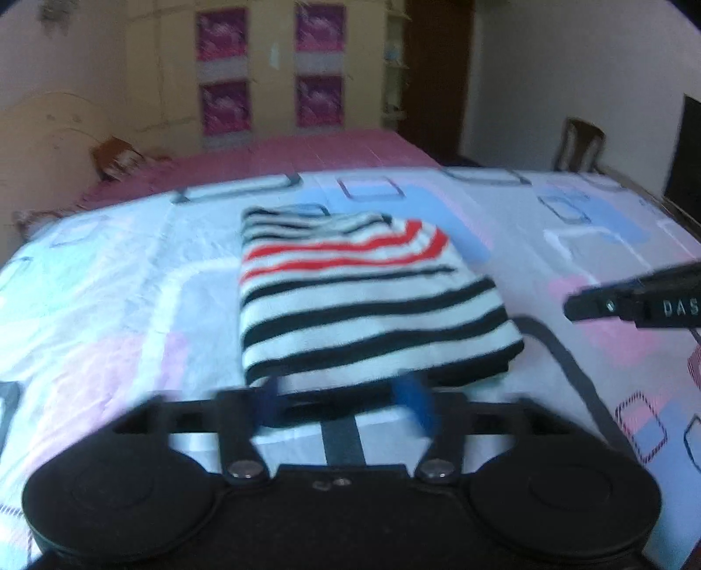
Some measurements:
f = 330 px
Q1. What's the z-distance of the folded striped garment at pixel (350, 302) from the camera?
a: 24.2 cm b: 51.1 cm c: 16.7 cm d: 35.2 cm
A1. a

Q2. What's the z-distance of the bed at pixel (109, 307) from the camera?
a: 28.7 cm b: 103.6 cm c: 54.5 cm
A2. a

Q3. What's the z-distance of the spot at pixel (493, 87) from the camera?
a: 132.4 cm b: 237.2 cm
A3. b

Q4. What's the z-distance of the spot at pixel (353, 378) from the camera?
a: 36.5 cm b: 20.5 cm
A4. b

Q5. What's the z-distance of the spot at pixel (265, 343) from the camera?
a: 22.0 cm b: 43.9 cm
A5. a

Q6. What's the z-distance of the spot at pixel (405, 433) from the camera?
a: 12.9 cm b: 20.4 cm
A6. b

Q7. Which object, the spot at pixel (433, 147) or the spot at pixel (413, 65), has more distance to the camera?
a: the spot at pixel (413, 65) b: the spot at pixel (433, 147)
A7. b

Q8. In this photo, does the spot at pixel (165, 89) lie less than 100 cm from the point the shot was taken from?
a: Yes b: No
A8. b

